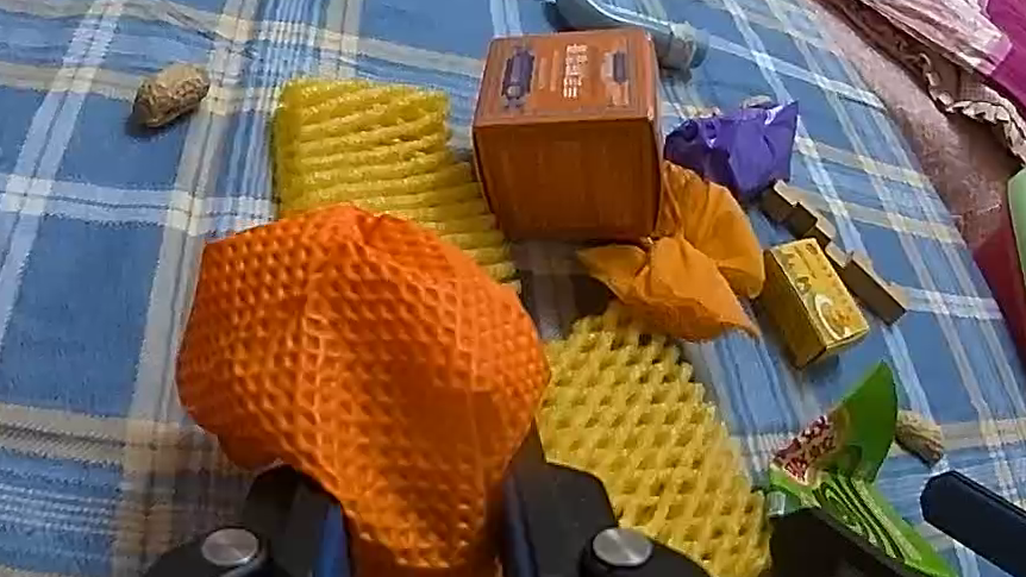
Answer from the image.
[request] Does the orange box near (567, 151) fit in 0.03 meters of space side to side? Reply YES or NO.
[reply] NO.
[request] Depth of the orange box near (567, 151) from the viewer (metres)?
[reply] 0.188 meters.
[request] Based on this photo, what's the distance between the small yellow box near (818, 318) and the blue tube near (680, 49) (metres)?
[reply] 0.140 meters.
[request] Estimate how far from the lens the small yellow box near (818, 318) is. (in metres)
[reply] 0.214 meters.
